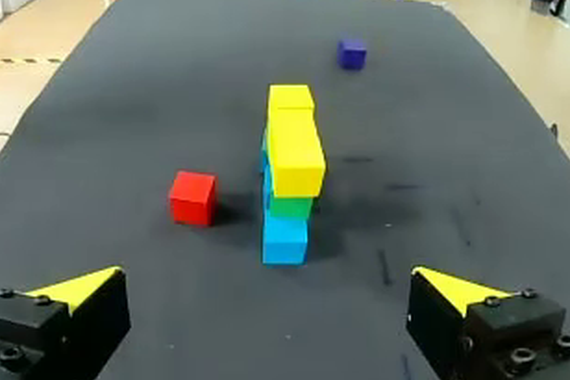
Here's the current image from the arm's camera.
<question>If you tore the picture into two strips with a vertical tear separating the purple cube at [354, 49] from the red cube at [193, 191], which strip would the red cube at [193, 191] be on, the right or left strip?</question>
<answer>left</answer>
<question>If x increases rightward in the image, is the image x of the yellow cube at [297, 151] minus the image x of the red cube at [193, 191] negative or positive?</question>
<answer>positive</answer>
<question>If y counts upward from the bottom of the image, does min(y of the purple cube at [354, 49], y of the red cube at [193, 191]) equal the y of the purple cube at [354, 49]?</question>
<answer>no</answer>
